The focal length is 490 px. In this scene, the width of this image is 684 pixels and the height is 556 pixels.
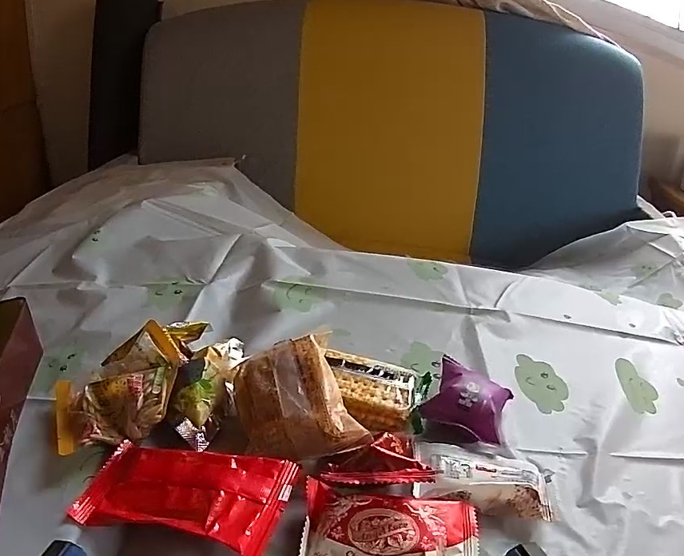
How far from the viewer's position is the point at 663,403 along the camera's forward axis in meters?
0.344

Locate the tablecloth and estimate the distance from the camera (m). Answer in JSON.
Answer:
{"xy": [657, 482], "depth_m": 0.268}

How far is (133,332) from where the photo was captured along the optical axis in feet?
1.222

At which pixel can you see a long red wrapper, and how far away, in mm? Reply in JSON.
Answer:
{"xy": [185, 498], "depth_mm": 217}

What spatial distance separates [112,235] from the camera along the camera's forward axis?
53.4 cm

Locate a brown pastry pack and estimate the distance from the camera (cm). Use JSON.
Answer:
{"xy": [297, 394], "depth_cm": 26.5}

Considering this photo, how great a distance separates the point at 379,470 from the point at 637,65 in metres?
1.124

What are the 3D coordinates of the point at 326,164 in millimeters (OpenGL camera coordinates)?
(-29, 240, -1013)

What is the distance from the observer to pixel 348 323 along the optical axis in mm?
399

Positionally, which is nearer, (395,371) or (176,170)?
(395,371)

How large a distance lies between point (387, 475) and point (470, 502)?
0.198ft

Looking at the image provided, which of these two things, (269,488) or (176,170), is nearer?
(269,488)

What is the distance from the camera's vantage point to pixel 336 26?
0.952 meters

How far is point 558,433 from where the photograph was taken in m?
0.305

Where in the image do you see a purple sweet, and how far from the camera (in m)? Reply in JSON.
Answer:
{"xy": [465, 398], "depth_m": 0.290}

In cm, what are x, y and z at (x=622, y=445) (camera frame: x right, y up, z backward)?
(20.6, -10.6, -29.7)

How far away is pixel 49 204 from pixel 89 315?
1.587ft

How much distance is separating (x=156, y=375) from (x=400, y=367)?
0.523ft

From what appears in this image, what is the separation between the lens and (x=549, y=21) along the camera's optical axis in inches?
36.05

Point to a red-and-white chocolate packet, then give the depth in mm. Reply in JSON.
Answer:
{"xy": [389, 534], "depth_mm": 209}

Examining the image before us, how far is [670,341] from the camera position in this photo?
0.433 m
